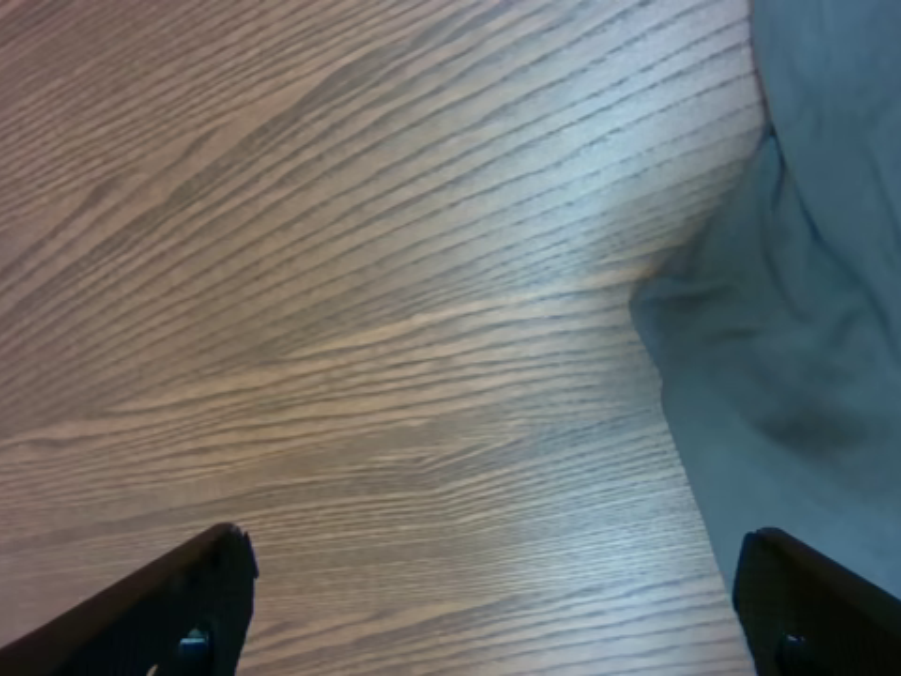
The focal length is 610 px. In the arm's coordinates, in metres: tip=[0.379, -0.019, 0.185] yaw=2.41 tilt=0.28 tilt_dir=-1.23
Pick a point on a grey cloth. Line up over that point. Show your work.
Grey cloth: pixel (868, 320)
Going straight down, the gripper lands at: (600, 291)
Offset right in the image ≈ 0.103 m
Offset up in the image ≈ 0.000 m
Image right, in the arm's axes = (cos(yaw), sin(yaw)) = (cos(2.41), sin(2.41)) = (-0.744, 0.668)
Image up, in the arm's axes = (-sin(yaw), cos(yaw)) = (-0.668, -0.744)
Move = offset right × image right + offset up × image up = 0.103 × (-0.744, 0.668) + 0.000 × (-0.668, -0.744) = (-0.077, 0.069) m
New position = tip + move = (0.379, -0.019) + (-0.077, 0.069) = (0.302, 0.050) m
Distance to move = √((-0.077)² + 0.069²) = 0.103 m
Lined up before moving (within 0.02 m)? 0.103 ≥ 0.02, so no
